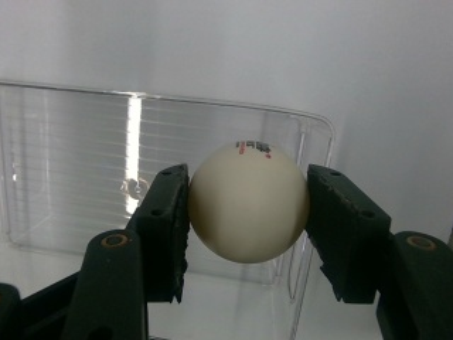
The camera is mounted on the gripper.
Relative to the camera, the white ping-pong ball at (248,191) sits at a depth of 3in.
